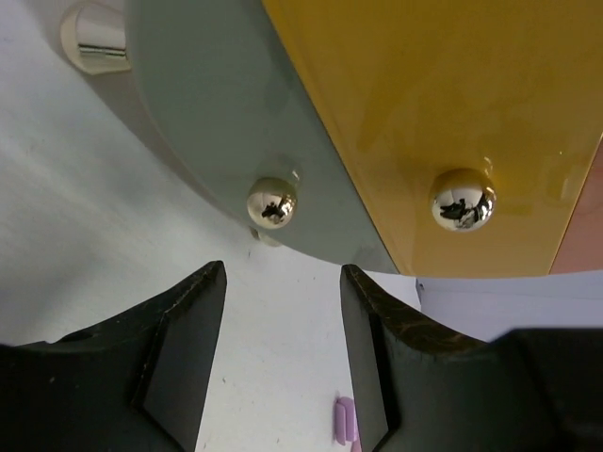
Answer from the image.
Question: How far does the camera sit from the point at (x=170, y=382)?
Answer: approximately 0.087 m

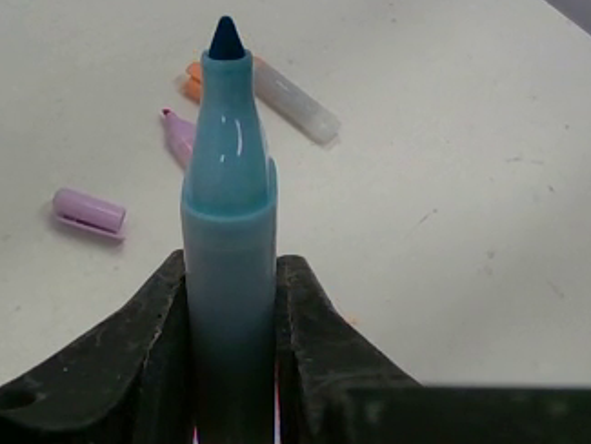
Question: How far does the camera sit from the point at (x=108, y=141)?
Answer: approximately 0.448 m

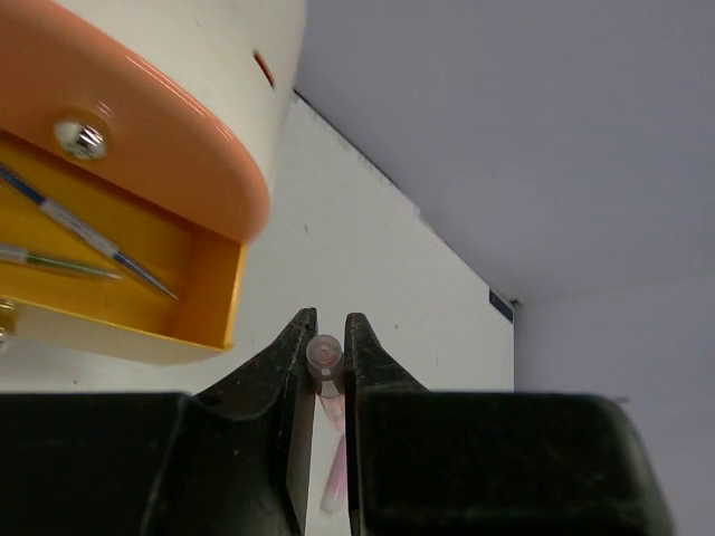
Question: How far does the camera sit from the point at (x=575, y=125)?
Answer: approximately 0.594 m

